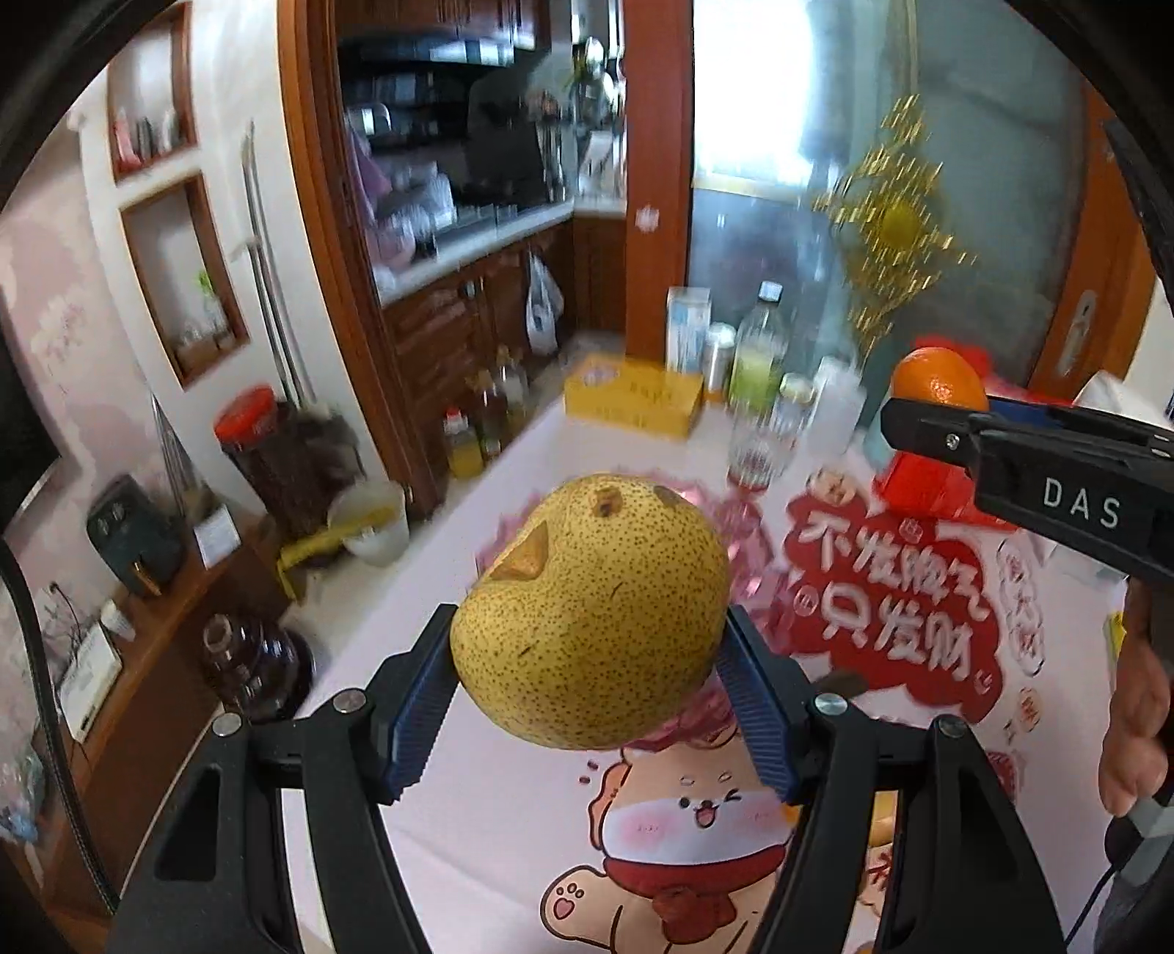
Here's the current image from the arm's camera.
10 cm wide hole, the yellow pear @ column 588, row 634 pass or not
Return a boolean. True
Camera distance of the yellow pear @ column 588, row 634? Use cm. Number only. 8.3
